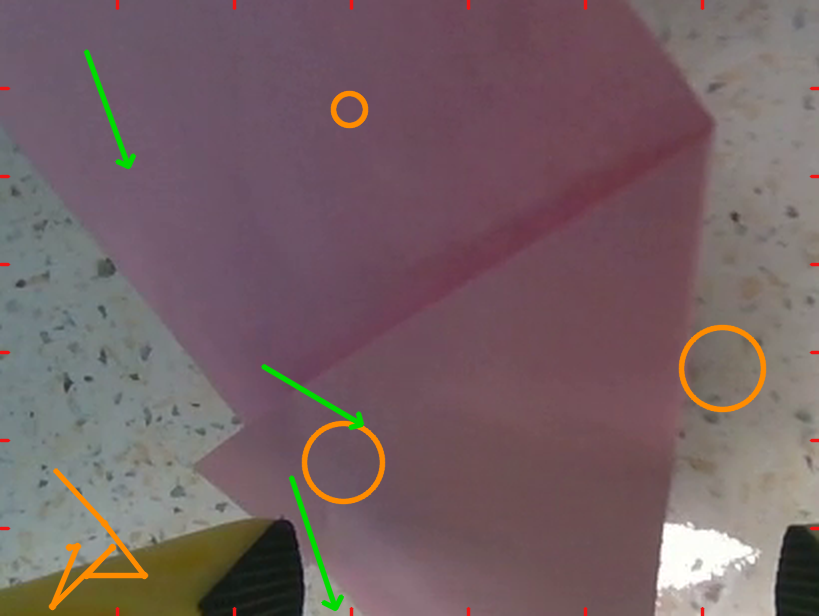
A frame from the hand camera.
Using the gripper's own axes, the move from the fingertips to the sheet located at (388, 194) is 2 centimetres to the left, 3 centimetres up and 5 centimetres forward.
